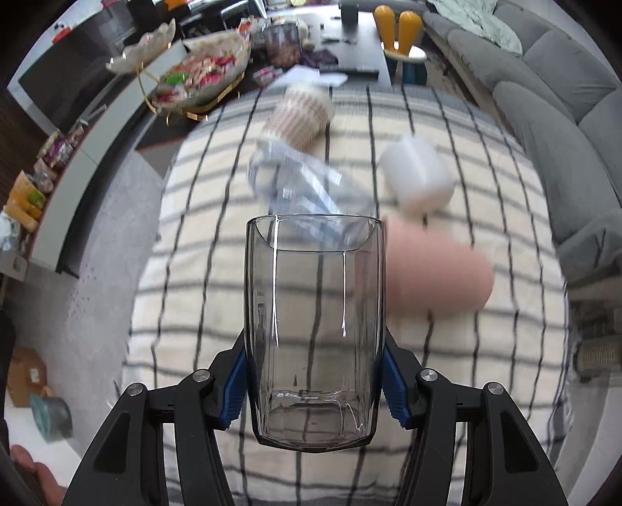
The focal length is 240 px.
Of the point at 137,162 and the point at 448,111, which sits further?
the point at 137,162

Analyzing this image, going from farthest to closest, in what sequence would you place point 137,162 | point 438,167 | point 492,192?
1. point 137,162
2. point 492,192
3. point 438,167

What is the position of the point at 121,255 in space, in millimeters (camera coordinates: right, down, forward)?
(-912, -59, 864)

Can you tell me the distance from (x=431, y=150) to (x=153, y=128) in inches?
28.32

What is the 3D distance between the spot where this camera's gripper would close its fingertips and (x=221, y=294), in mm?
146

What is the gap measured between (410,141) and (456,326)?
0.190m

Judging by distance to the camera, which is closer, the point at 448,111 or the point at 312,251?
the point at 312,251

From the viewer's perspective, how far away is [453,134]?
0.895ft

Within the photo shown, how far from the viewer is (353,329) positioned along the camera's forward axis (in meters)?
0.090

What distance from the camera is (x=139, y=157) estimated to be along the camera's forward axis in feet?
3.514

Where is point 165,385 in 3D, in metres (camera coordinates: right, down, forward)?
(-0.172, 0.135, 0.212)

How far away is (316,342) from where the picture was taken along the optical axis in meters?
0.088

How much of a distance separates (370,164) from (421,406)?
268 mm

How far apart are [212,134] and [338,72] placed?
1.327 feet

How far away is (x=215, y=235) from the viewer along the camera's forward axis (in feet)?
0.845

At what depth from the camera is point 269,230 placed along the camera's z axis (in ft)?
0.304

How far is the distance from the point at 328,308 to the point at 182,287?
21.8 centimetres

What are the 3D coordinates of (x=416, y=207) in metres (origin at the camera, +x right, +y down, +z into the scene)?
(0.099, -0.059, 0.213)

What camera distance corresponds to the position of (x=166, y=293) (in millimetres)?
243

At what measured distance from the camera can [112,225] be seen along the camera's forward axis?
93.0 centimetres

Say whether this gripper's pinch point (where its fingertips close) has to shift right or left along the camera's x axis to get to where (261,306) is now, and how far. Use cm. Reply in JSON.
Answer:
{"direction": "left", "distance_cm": 2.2}

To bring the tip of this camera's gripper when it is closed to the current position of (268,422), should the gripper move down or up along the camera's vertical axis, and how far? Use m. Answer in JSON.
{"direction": "down", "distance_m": 0.027}

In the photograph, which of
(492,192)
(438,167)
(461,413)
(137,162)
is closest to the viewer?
(461,413)

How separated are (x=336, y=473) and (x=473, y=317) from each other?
211mm

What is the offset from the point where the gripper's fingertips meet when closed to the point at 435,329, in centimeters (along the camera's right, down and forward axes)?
(11.7, 2.3, 7.8)

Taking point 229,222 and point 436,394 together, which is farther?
point 229,222

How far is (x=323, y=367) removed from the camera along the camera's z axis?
0.285ft
